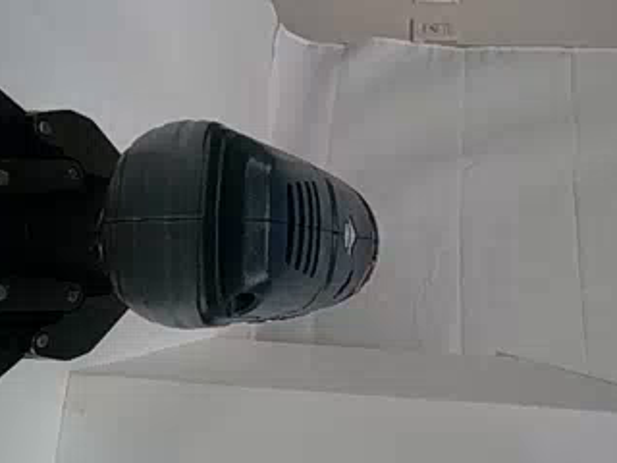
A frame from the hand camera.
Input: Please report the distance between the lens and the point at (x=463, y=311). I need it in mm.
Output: 805 mm
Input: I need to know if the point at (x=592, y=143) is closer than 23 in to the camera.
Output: no
